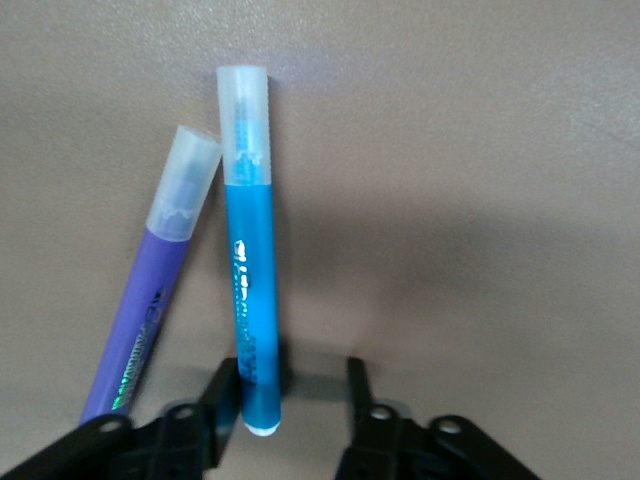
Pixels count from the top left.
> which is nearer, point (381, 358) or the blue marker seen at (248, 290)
It's the blue marker seen at (248, 290).
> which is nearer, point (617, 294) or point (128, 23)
It's point (128, 23).
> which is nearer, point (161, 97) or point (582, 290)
It's point (161, 97).
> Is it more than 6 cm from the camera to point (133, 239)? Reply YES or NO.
YES
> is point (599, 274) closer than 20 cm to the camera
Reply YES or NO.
YES
